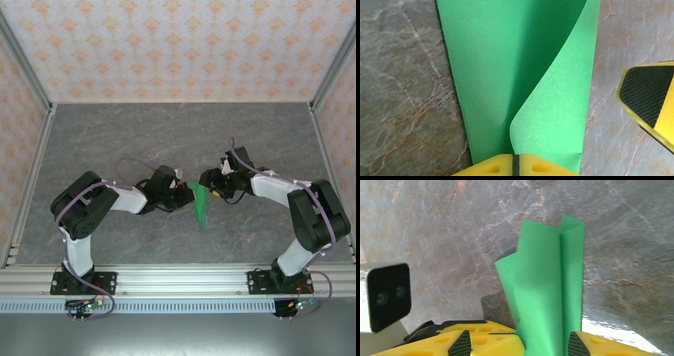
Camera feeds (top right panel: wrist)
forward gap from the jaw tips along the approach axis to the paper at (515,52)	1.3 centimeters
